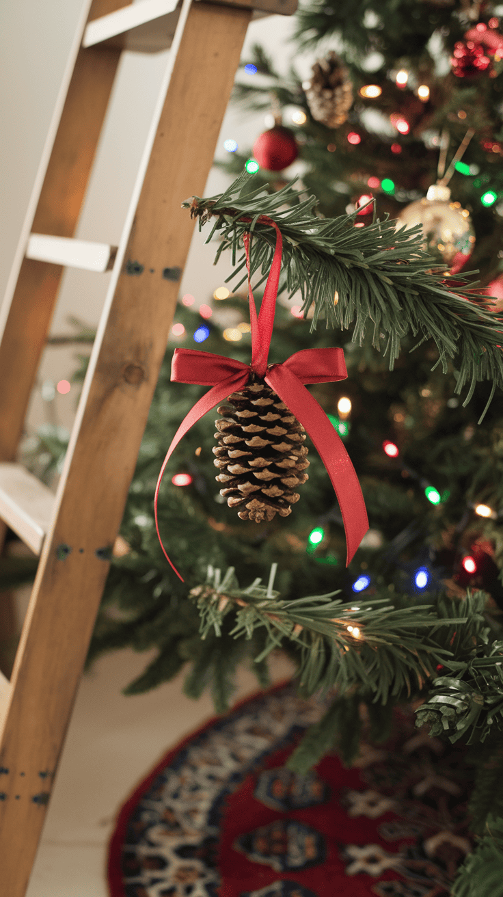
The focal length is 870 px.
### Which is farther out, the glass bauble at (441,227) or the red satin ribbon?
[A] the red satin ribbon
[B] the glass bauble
B

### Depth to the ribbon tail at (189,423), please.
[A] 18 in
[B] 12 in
A

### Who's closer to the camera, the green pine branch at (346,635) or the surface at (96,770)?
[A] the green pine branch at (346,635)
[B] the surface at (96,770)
A

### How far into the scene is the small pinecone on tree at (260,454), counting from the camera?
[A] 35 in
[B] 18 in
B

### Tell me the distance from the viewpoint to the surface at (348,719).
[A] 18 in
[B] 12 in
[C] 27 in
C

